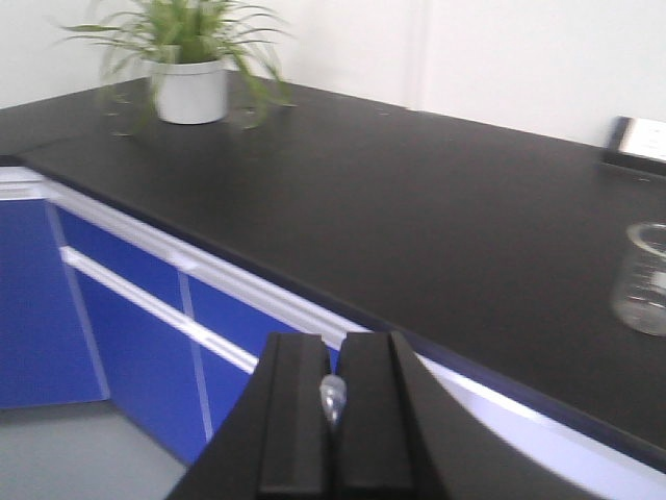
The nearer to the camera, of the point at (419, 165) and the point at (656, 360), is the point at (656, 360).
The distance from the camera to the point at (303, 283) is 59.7 cm.
From where the picture was taken, the point at (170, 448) is about 118.9 cm away.
For the point at (6, 66) versus the point at (242, 457), the deeper object is the point at (6, 66).
In this image, the depth of the point at (452, 422) is roughly 8.2 cm.
